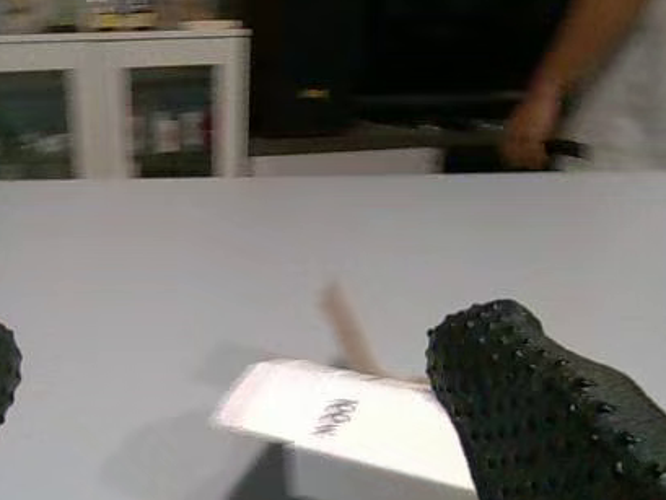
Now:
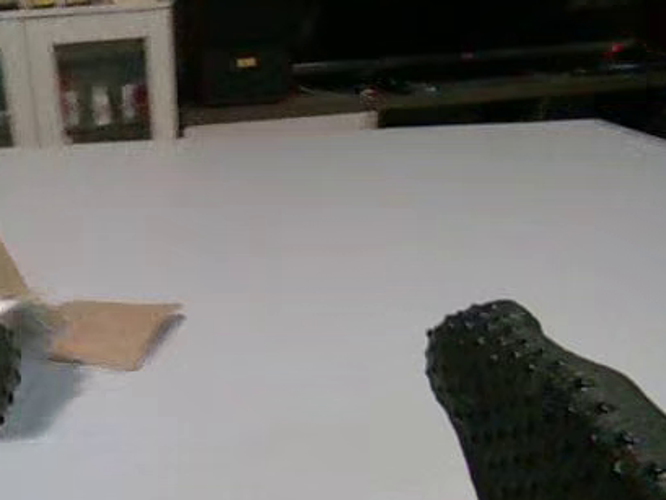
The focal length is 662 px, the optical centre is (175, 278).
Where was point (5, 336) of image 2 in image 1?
on the gripper
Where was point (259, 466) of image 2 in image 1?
out of view
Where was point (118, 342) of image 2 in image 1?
hidden
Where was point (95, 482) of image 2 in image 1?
out of view
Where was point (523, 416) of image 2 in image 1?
on the gripper
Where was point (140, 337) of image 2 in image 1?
hidden
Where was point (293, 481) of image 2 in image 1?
out of view
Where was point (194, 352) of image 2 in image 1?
hidden
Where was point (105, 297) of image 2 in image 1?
hidden
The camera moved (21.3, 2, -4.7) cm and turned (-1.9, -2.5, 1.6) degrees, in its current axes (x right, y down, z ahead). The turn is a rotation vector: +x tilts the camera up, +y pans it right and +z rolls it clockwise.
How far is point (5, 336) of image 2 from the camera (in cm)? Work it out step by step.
Same point in image 1: it moves with the camera, so can't triangulate
Depth ≈ 10.1 cm
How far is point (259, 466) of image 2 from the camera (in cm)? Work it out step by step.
Same point in image 1: out of view, so can't triangulate
Depth ≈ 25.1 cm
